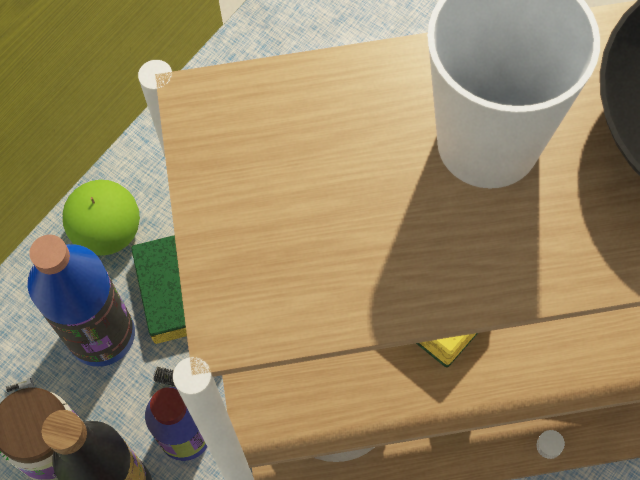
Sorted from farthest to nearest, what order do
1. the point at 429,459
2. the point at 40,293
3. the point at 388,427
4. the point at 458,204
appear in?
the point at 429,459
the point at 40,293
the point at 388,427
the point at 458,204

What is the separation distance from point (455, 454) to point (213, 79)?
516 millimetres

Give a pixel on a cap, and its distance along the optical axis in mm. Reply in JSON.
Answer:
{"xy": [550, 444], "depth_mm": 1019}

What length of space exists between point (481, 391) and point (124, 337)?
1.287 ft

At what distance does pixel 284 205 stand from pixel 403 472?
480 mm

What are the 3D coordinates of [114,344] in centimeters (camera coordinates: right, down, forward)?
(-19.4, 9.9, 104.8)

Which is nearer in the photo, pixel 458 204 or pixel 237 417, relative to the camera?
pixel 458 204

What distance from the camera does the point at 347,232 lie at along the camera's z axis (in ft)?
2.00

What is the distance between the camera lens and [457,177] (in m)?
0.62

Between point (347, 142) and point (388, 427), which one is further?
point (388, 427)

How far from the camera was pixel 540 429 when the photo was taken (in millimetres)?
1039

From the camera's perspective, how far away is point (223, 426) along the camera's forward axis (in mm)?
657

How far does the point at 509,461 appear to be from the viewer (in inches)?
40.45

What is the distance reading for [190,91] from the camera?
64.9 cm

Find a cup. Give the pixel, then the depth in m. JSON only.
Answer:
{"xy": [505, 72], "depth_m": 0.614}

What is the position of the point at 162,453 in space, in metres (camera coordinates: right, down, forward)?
(-0.149, 0.202, 1.047)

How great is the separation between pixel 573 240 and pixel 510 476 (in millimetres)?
471

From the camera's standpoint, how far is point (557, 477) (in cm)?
102.9

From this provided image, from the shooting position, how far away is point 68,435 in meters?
0.82
